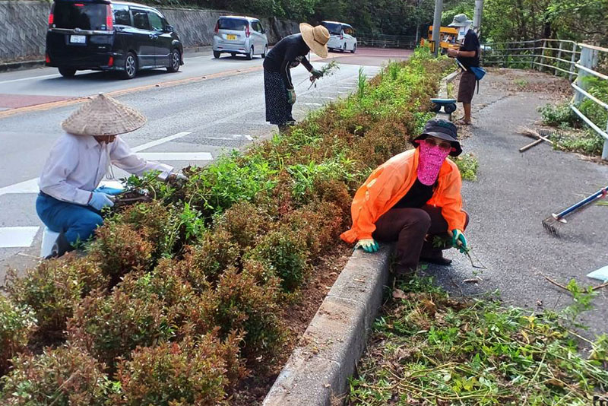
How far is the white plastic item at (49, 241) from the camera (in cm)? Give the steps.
Opposite edges: (51, 230), (41, 258)
Real size ≈ 19.6 cm
Size in pixels = √((51 − 41)² + (258 − 230)²) = 30 px
Focal length ≈ 570 px
Depth = focal length × real size ÷ size in pixels = 570 × 19.6 ÷ 30 = 372.4 cm
